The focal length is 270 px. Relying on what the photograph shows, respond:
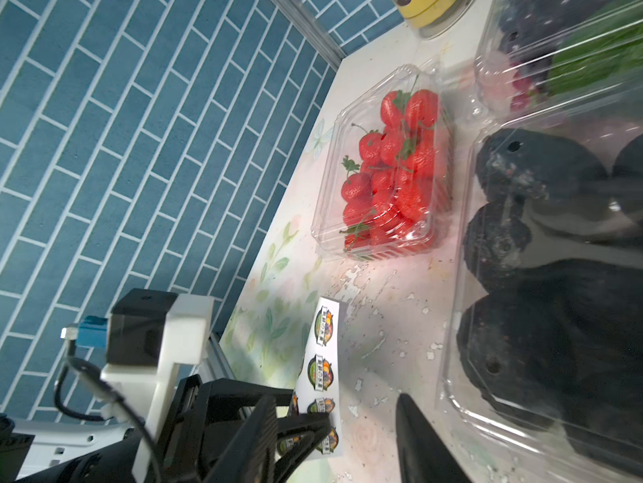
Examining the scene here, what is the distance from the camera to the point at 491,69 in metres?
0.226

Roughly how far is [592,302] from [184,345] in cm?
20.4

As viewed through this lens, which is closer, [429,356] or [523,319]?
[523,319]

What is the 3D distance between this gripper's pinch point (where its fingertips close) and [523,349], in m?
0.107

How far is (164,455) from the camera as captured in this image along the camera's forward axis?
141mm

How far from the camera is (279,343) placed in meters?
0.449

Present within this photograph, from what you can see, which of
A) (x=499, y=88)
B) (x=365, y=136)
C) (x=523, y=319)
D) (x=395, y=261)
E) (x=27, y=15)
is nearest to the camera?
(x=523, y=319)

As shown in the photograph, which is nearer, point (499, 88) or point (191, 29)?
point (499, 88)

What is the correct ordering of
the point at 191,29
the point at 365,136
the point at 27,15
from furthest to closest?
the point at 191,29
the point at 27,15
the point at 365,136

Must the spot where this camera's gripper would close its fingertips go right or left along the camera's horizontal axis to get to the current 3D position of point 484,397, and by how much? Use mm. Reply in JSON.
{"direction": "right", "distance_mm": 86}

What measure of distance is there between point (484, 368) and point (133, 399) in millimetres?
187

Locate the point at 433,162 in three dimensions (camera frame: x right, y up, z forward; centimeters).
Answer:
(11.1, 7.2, 26.6)

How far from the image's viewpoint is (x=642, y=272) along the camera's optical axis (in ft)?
0.404

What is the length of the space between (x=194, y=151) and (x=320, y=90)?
13.94 inches

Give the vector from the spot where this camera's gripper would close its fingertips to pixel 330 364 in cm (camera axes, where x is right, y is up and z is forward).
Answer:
(0.3, -2.3, 8.5)

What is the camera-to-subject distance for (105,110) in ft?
1.662

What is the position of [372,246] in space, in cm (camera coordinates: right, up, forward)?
(5.6, -0.5, 29.5)

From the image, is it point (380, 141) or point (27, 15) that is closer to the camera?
point (380, 141)

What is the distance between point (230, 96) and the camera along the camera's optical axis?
0.611 metres

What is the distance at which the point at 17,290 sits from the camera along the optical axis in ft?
1.551

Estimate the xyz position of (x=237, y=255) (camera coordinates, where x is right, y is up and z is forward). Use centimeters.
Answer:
(-20.3, -3.4, 66.5)

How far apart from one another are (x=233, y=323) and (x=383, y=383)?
426mm

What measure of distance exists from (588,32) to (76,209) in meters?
0.698

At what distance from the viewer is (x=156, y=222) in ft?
1.861

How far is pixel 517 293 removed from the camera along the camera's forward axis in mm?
148

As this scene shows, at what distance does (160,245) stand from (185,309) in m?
0.507

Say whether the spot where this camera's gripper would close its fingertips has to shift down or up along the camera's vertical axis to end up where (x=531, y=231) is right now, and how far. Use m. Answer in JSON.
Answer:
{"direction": "up", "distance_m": 0.059}
